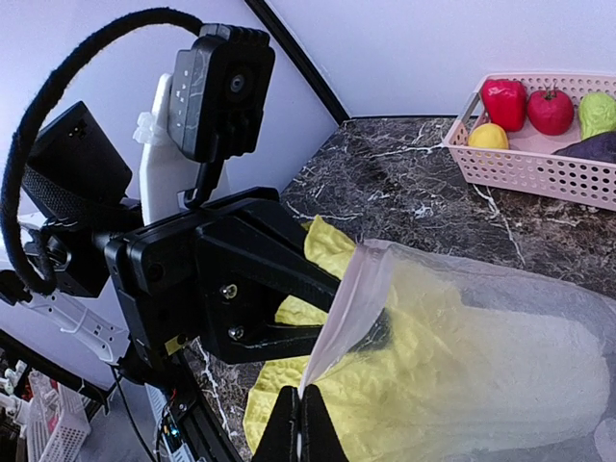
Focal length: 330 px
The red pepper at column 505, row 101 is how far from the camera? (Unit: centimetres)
Approximately 41.9cm

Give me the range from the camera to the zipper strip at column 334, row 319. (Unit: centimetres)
Approximately 10.7cm

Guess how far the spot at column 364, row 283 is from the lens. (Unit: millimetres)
Approximately 112mm

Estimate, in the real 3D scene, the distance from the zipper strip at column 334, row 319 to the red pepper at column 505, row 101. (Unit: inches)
Approximately 19.6in

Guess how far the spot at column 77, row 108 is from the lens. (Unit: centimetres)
Approximately 14.5cm

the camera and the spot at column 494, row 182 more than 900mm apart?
Nope

